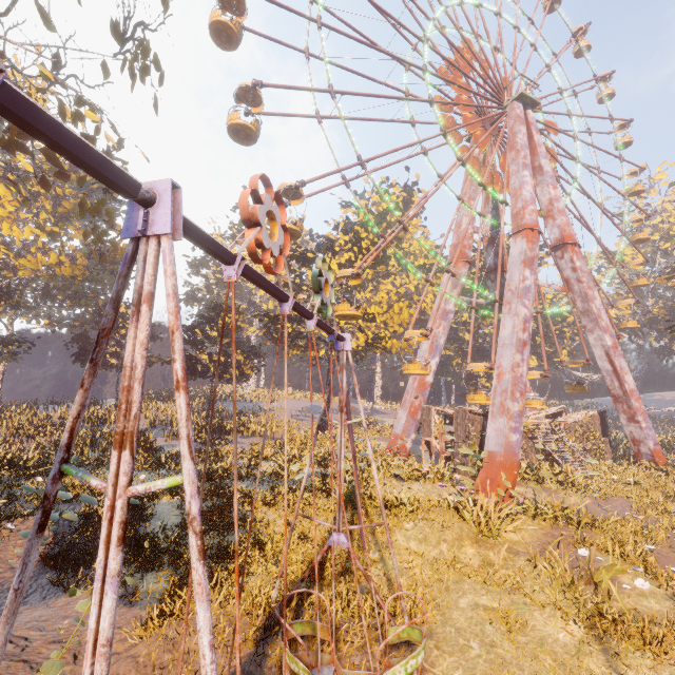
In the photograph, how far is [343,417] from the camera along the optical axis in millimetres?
7832

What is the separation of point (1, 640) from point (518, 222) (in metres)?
26.3

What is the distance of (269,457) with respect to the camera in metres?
20.7

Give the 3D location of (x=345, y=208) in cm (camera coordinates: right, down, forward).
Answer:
(132, -2151, 5619)

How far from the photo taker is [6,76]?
1516 mm

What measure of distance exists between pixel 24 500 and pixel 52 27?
17.0 m

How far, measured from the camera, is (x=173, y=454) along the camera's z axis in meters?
20.7

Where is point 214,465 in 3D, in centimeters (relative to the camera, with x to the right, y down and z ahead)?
(-638, 666, 1753)

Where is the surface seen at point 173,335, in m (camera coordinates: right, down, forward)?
(-1.06, -0.01, 2.19)

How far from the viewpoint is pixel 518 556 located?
385 inches

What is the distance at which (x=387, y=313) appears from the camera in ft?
100

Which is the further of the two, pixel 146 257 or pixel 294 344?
pixel 294 344

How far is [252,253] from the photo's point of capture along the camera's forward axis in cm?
387

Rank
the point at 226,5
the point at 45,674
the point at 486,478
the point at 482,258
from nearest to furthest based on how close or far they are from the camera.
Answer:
the point at 45,674, the point at 486,478, the point at 226,5, the point at 482,258

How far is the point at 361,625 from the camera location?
6961 mm

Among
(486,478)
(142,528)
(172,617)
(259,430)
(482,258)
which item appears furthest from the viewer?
(482,258)

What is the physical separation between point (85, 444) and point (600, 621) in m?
25.9

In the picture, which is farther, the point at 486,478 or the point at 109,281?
the point at 109,281

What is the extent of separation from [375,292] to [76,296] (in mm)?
36144

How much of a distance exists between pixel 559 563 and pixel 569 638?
190cm

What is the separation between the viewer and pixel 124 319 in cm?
3756

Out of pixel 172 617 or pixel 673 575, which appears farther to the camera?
pixel 673 575

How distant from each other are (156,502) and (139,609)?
5.55 meters
